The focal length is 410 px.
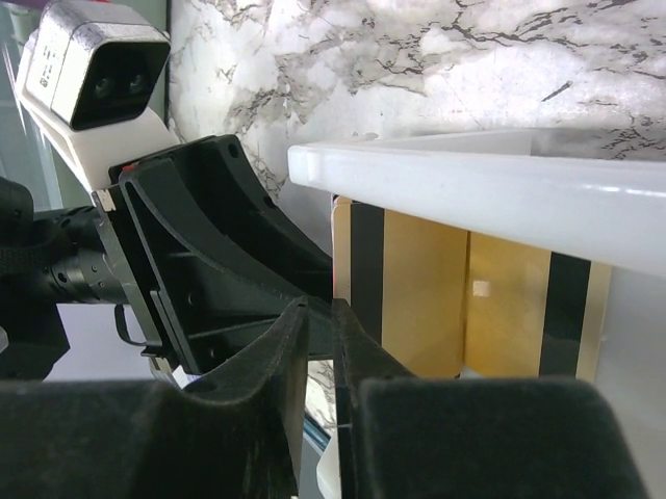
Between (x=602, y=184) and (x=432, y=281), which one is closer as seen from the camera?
(x=602, y=184)

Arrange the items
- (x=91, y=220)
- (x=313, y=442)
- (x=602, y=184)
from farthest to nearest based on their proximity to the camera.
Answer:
(x=313, y=442), (x=91, y=220), (x=602, y=184)

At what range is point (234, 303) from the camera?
0.18 m

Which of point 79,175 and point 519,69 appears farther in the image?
point 79,175

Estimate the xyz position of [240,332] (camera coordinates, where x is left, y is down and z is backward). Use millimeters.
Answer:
(45, 37, -191)

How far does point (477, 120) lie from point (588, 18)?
44 millimetres

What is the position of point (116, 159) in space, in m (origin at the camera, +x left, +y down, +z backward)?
(0.096, -0.040, -0.176)

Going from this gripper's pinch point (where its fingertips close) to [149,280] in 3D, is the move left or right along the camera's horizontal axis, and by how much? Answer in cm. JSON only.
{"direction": "left", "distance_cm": 7.9}

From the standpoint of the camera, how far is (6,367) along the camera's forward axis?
221 millimetres

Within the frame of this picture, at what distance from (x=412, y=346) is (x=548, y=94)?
0.10 m

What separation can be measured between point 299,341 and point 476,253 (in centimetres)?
8.0

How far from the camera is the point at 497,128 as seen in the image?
14.5cm

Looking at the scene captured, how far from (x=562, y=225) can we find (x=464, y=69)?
0.11 metres

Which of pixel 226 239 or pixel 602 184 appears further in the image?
pixel 226 239

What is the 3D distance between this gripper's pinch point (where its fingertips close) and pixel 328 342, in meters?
0.04

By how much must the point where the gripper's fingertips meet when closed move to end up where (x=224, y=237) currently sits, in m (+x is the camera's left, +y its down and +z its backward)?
(0.043, -0.026, -0.028)

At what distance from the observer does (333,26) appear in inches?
7.79

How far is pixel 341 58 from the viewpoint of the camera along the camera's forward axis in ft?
0.65

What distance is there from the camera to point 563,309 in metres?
0.14

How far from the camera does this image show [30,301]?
23.2 cm

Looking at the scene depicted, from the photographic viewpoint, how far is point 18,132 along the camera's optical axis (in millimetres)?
332

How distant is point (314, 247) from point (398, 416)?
178mm

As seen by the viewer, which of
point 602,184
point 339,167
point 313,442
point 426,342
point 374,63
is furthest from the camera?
point 313,442

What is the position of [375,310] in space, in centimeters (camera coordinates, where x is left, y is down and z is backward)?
(-1.4, 2.1, -14.6)

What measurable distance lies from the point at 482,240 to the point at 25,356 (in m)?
0.25

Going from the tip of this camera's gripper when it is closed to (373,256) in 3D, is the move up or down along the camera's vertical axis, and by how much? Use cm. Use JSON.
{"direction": "up", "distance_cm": 1.8}

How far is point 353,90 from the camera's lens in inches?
7.78
